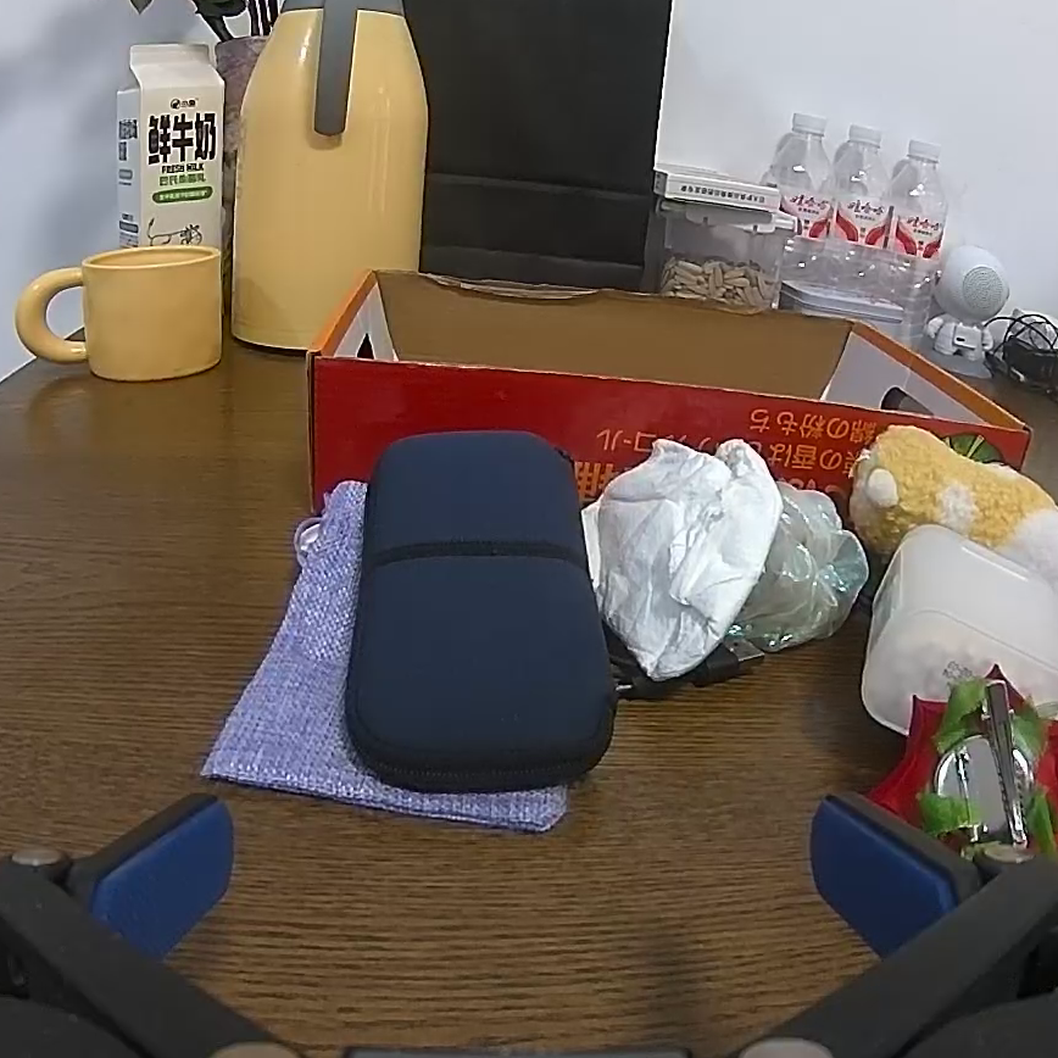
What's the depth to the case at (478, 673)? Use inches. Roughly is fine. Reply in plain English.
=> The case at (478, 673) appears at a camera distance of 10in.
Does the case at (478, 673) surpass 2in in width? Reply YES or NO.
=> YES
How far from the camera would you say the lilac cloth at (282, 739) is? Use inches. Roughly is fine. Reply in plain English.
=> The z-distance from the camera to the lilac cloth at (282, 739) is 10in.
